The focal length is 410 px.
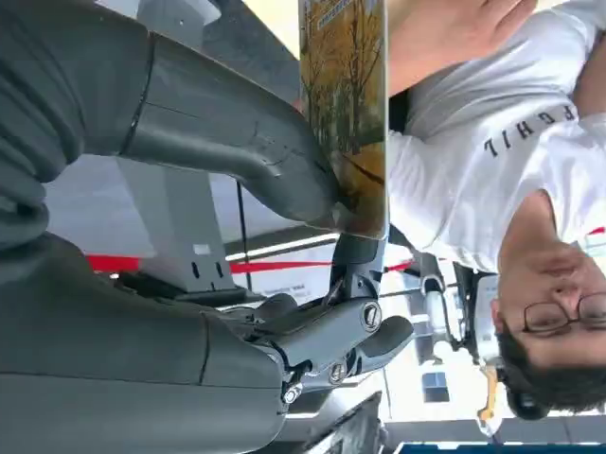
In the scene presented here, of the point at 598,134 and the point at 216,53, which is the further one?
the point at 216,53

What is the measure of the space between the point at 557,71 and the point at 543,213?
0.26 metres

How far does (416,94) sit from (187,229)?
0.73m

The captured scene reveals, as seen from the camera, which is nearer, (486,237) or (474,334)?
(486,237)

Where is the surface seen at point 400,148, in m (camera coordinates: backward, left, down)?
(-0.691, -0.166, -0.135)

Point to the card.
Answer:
[346,104]

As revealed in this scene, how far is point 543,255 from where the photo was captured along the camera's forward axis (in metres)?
0.63

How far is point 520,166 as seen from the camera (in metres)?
0.70

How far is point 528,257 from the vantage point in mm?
644

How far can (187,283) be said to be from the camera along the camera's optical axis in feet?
3.65

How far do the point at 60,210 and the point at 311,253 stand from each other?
9.857ft

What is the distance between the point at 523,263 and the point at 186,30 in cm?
123.9

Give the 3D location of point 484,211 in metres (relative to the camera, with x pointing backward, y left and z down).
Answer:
(-0.698, -0.318, -0.027)

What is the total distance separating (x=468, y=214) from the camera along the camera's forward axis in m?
0.70

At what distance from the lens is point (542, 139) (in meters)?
0.71

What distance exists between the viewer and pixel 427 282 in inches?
72.20

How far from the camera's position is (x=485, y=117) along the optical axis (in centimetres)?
69.7

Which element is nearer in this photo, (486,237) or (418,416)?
(486,237)
